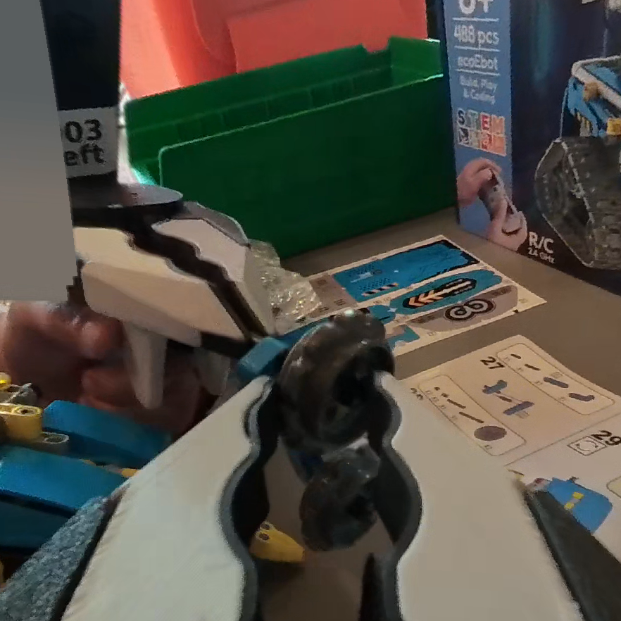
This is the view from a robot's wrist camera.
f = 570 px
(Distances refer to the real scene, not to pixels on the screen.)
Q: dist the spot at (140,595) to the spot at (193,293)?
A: About 11.5 cm.
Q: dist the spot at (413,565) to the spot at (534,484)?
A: About 16.8 cm.
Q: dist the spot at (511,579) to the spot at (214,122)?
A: About 59.0 cm.
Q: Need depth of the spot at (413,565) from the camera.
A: Around 7.4 cm.
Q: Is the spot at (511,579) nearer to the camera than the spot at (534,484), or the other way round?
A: That would be the spot at (511,579).
